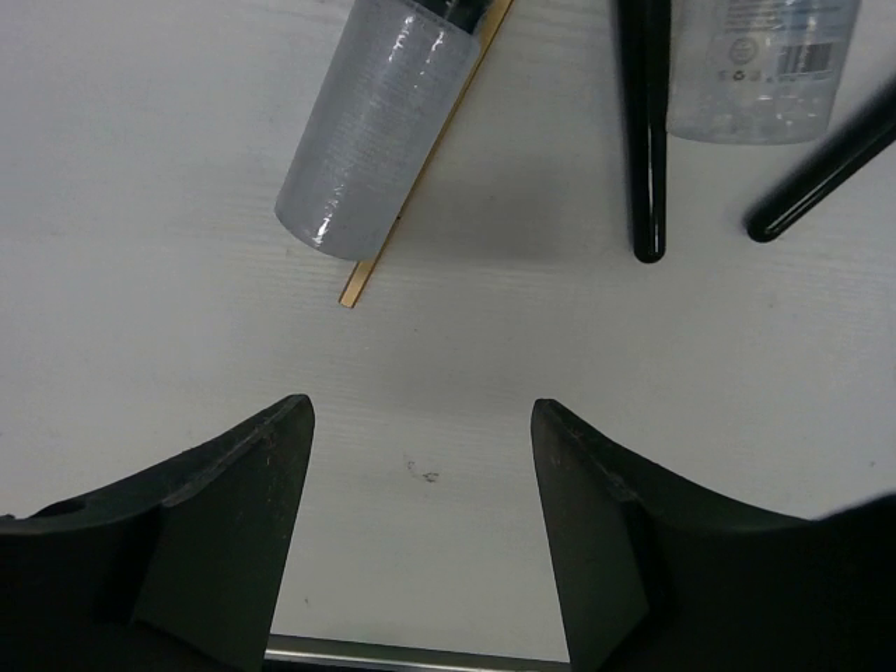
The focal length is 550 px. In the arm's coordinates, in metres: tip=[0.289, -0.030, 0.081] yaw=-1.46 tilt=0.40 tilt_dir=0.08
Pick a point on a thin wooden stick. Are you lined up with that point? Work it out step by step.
Thin wooden stick: at (359, 279)
Going straight down, the gripper lands at: (427, 309)
Offset right in the image ≈ -0.025 m
Offset up in the image ≈ 0.014 m
Image right, in the arm's axes = (cos(yaw), sin(yaw)) = (cos(-1.46), sin(-1.46)) = (0.111, -0.994)
Image up, in the arm's axes = (-sin(yaw), cos(yaw)) = (0.994, 0.111)
Move = offset right × image right + offset up × image up = -0.025 × (0.111, -0.994) + 0.014 × (0.994, 0.111) = (0.011, 0.026) m
Goal = tip + move = (0.289, -0.030) + (0.011, 0.026) = (0.300, -0.004) m
Distance to move = √(0.011² + 0.026²) = 0.028 m
Lined up (within 0.02 m)? 0.028 ≥ 0.02, so no
